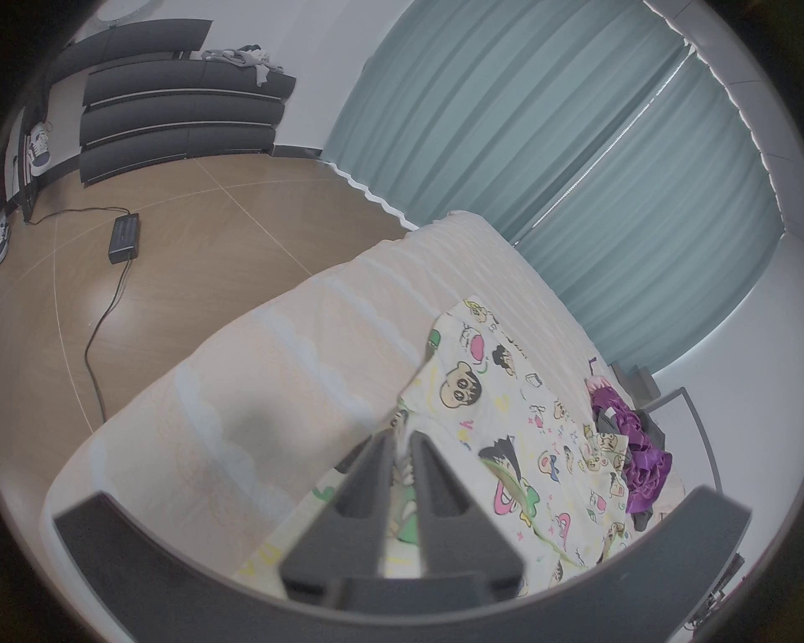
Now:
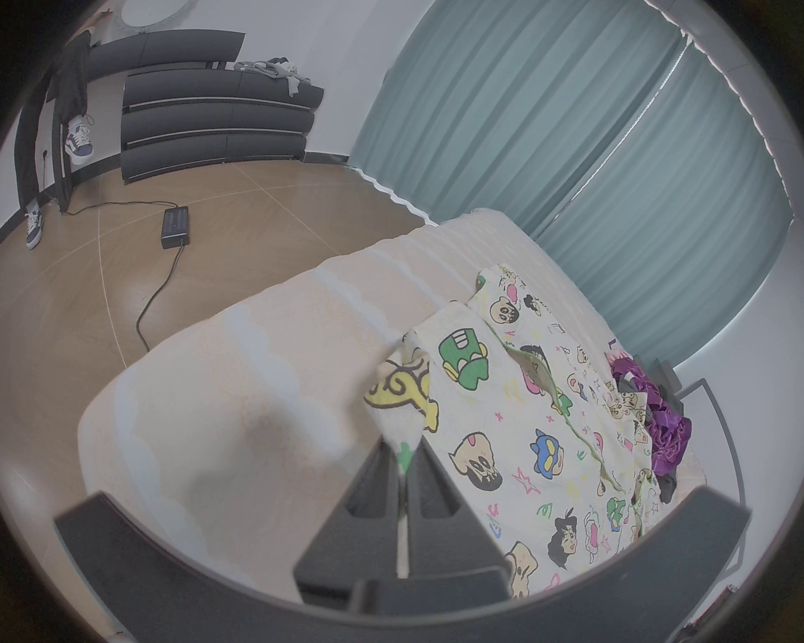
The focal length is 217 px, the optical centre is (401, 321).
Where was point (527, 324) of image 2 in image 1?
[493, 396]
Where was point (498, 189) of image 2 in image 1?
[479, 189]
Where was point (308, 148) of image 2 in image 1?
[277, 141]
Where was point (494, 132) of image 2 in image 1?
[477, 128]
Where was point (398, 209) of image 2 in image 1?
[371, 208]
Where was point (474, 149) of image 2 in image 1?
[455, 145]
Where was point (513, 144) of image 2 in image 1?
[497, 142]
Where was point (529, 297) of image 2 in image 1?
[500, 348]
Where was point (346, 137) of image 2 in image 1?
[318, 128]
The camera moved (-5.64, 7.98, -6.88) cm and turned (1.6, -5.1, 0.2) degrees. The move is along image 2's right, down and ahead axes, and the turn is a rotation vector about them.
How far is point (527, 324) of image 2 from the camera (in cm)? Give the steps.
Same point in image 1: (493, 396)
Lens distortion: too large to triangulate
Depth by eye ≈ 27.3 cm
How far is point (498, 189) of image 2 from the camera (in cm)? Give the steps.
Same point in image 1: (479, 189)
Lens distortion: too large to triangulate
Depth by eye ≈ 126.7 cm
